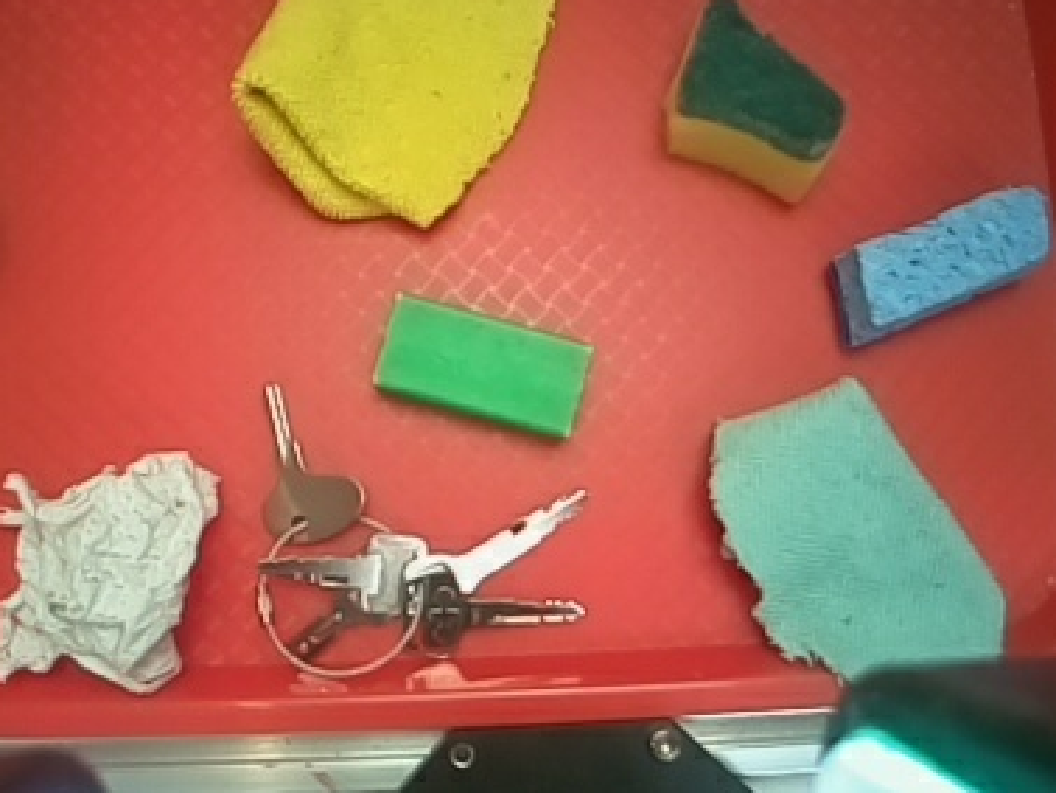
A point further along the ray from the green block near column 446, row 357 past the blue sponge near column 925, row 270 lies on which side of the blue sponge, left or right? right
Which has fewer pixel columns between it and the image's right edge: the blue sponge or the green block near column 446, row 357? the blue sponge
